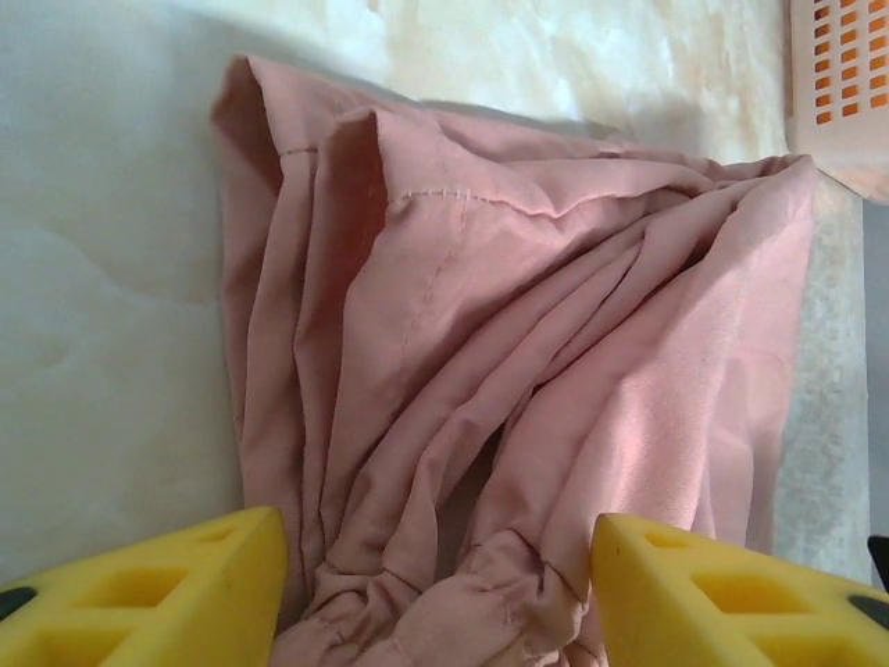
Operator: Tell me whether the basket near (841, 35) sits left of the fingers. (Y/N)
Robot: N
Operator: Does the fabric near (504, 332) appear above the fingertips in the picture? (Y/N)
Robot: Y
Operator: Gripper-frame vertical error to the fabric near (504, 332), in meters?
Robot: up by 0.022 meters
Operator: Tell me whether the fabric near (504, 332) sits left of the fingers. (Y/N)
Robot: N
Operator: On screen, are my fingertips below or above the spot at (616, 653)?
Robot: above
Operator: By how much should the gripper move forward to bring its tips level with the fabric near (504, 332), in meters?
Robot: 0.035 meters
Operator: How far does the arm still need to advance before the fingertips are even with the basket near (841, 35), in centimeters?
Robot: 29.4 centimeters
